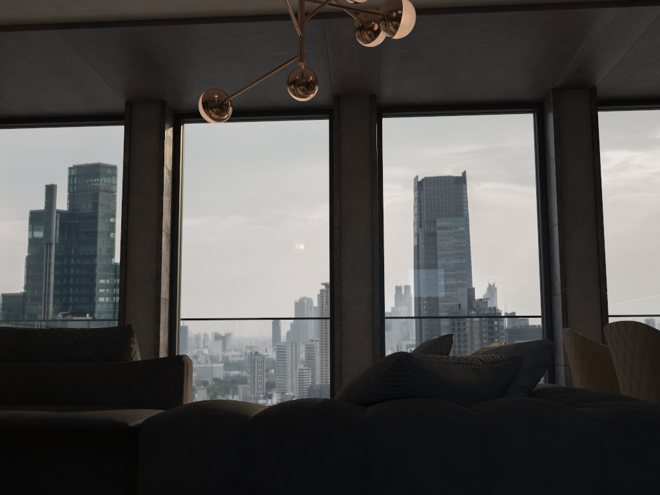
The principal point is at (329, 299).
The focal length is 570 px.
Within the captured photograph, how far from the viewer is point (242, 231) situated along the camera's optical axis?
5.33 metres

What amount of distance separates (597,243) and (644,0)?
1.85m

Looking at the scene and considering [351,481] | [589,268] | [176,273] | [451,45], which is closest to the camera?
[351,481]

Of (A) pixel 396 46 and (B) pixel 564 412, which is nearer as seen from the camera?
(B) pixel 564 412

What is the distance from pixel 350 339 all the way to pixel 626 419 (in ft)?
12.8

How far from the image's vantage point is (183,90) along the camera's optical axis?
16.4 feet

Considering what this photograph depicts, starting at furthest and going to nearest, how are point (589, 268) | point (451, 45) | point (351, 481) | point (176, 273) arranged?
point (176, 273) > point (589, 268) > point (451, 45) > point (351, 481)

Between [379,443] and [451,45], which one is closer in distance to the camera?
[379,443]

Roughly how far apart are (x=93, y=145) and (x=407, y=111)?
119 inches

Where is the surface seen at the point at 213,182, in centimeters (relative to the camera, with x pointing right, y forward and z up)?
(-110, 539, 111)

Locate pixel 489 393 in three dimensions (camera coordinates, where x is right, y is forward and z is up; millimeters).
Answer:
(389, 1387, -229)

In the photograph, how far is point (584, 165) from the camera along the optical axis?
4.92 m

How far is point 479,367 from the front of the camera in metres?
1.37

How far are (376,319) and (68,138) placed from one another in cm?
347

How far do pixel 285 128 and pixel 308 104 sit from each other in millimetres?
322

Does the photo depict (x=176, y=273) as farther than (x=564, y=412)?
Yes

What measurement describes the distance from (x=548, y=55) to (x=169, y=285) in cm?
372

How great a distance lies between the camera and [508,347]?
162 centimetres

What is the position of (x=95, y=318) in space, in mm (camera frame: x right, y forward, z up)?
(-2195, 5333, -172)

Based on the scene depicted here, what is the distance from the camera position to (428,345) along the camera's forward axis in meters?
2.35

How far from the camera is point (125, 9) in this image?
153 inches

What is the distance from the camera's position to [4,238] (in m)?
5.46

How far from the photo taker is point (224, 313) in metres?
5.26
